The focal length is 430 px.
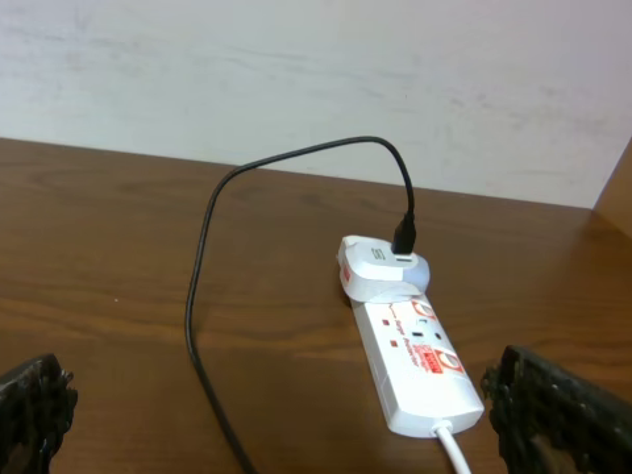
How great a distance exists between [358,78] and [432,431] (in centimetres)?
44.5

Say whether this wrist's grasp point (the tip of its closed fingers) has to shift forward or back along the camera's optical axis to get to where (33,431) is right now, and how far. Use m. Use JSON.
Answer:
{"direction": "back", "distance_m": 0.018}

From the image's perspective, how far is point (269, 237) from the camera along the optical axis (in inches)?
17.98

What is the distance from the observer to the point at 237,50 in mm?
532

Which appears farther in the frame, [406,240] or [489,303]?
[489,303]

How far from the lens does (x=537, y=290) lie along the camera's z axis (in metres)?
0.47

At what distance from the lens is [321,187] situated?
1.934ft

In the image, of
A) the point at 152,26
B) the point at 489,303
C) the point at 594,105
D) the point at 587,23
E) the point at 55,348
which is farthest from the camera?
the point at 594,105

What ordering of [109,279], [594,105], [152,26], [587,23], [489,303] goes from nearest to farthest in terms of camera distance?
1. [109,279]
2. [489,303]
3. [152,26]
4. [587,23]
5. [594,105]

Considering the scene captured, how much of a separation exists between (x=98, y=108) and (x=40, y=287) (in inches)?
12.21

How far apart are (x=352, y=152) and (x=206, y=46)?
24.7 centimetres

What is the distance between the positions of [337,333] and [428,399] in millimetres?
93

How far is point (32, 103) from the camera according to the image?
1.725 ft

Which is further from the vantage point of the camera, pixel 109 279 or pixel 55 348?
pixel 109 279

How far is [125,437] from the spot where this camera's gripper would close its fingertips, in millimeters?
195

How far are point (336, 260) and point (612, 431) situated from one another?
375 millimetres

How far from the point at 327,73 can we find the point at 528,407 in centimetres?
53.5

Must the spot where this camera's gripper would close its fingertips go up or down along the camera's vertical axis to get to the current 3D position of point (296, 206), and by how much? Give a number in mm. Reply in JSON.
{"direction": "up", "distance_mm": 73}

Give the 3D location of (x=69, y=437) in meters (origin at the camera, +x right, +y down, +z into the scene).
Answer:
(-0.142, 0.116, 0.231)

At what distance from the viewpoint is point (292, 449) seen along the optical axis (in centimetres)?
25.7

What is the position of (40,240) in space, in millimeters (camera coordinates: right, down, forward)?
(-261, 3, 377)

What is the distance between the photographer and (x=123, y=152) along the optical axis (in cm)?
57.8

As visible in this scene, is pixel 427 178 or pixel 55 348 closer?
pixel 55 348

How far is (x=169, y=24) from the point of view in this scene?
1.653ft

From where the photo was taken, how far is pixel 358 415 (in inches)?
11.32

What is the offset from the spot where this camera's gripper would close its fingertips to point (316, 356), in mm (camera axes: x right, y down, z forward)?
(10, 56, 231)

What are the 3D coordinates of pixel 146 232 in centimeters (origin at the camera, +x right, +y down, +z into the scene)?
(-17.3, -0.5, 42.1)
